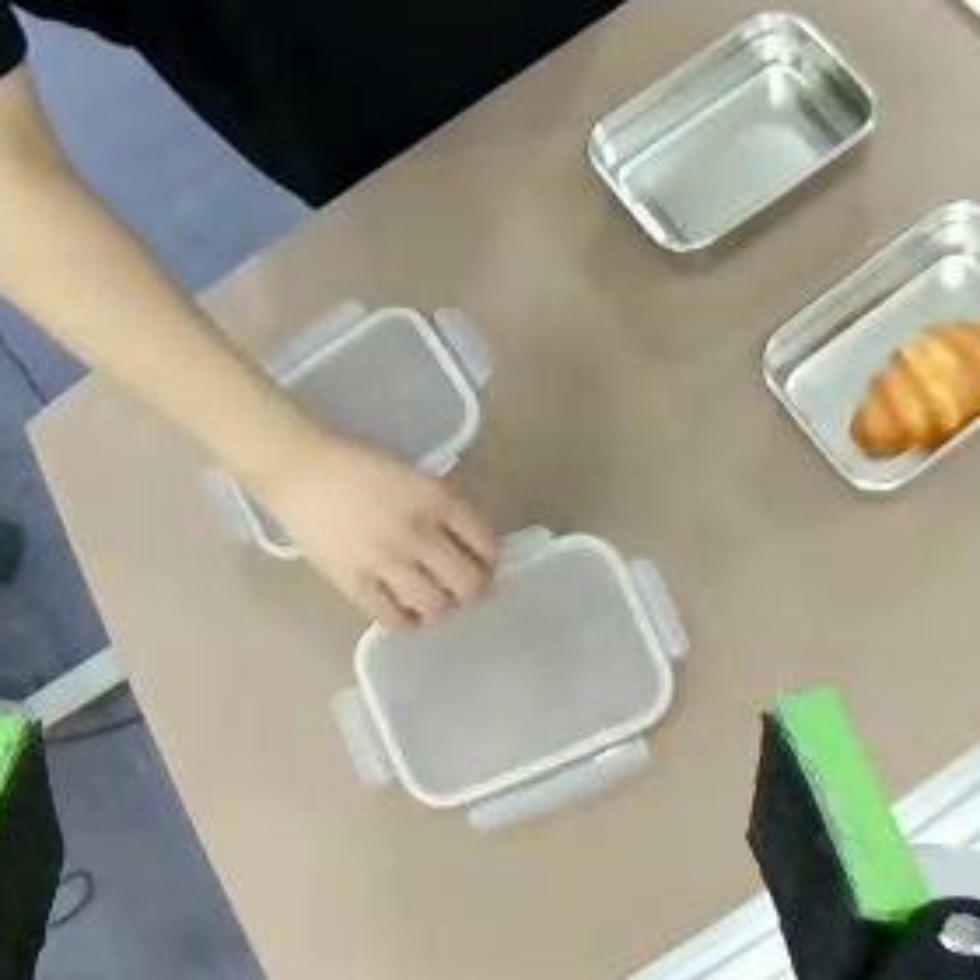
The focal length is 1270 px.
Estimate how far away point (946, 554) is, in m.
0.743
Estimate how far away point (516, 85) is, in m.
0.967
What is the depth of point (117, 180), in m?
2.267
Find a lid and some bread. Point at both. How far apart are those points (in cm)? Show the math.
Lid: pixel (544, 670), depth: about 80.3 cm
Bread: pixel (950, 372), depth: about 73.6 cm
Offset across the image: about 31.2 cm
Depth offset = 80.3 - 73.6 = 6.7 cm
Total distance = sqrt(offset across the image^2 + depth offset^2) = sqrt(31.2^2 + 6.7^2) = 31.9 cm
